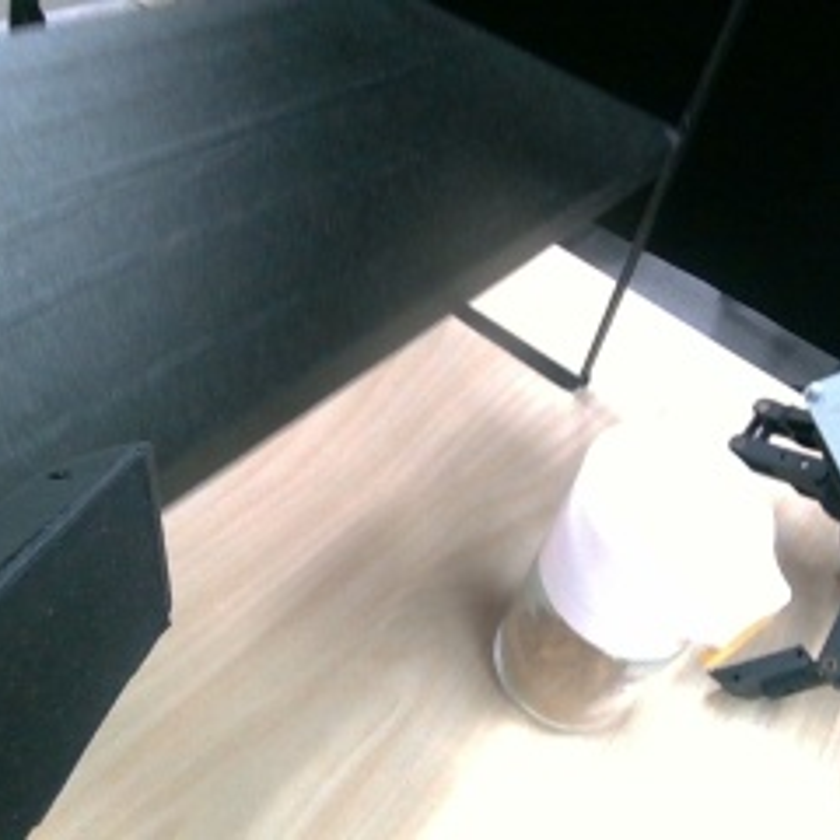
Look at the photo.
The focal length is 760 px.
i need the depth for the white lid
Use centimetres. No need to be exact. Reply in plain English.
The camera is 20 cm from the white lid.
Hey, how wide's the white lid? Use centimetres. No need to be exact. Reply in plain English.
roughly 7 cm
